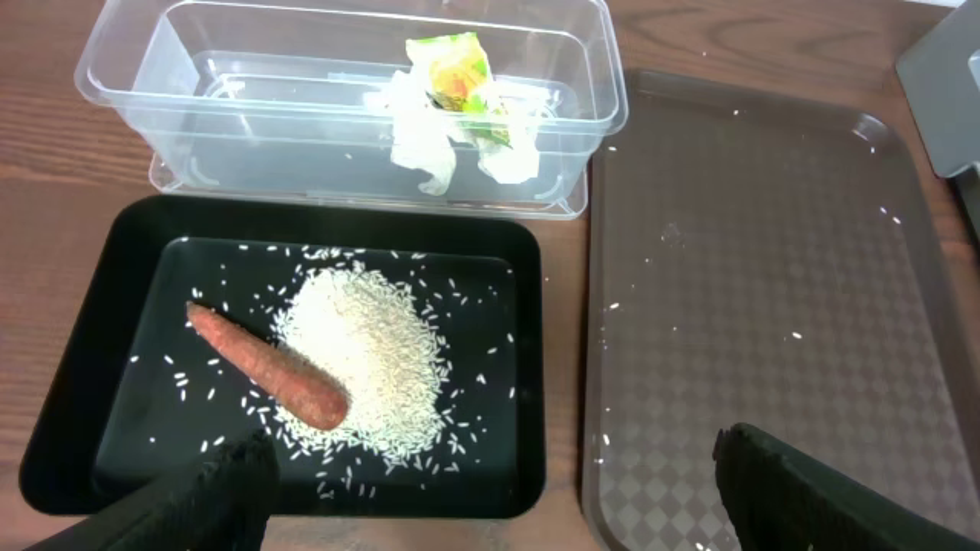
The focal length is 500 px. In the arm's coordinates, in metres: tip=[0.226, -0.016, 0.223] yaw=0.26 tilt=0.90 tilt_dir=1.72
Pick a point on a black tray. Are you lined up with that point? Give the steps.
Black tray: at (92, 400)
Spot straight below the gripper: (436, 490)
Offset right in the picture ≈ -0.205 m
Offset up in the picture ≈ 0.046 m
Picture right, in the arm's axes = (cos(yaw), sin(yaw)) = (cos(0.26), sin(0.26)) = (0.966, 0.257)
Picture up, in the arm's axes = (-sin(yaw), cos(yaw)) = (-0.257, 0.966)
Move = offset right * picture right + offset up * picture up = -0.205 * (0.966, 0.257) + 0.046 * (-0.257, 0.966) = (-0.210, -0.008) m
New position = tip + move = (0.226, -0.016) + (-0.210, -0.008) = (0.016, -0.024) m
Length of the move = sqrt((-0.210)^2 + (-0.008)^2) = 0.210 m
Lined up (within 0.02 m)? 0.210 >= 0.02, so no
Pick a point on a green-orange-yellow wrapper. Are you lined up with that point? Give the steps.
Green-orange-yellow wrapper: at (457, 69)
Spot straight below the gripper: (436, 490)
Offset right in the picture ≈ -0.002 m
Offset up in the picture ≈ 0.295 m
Picture right, in the arm's axes = (cos(yaw), sin(yaw)) = (cos(0.26), sin(0.26)) = (0.966, 0.257)
Picture up, in the arm's axes = (-sin(yaw), cos(yaw)) = (-0.257, 0.966)
Move = offset right * picture right + offset up * picture up = -0.002 * (0.966, 0.257) + 0.295 * (-0.257, 0.966) = (-0.078, 0.284) m
New position = tip + move = (0.226, -0.016) + (-0.078, 0.284) = (0.148, 0.268) m
Length of the move = sqrt((-0.078)^2 + 0.284^2) = 0.295 m
Lined up (within 0.02 m)? 0.295 >= 0.02, so no
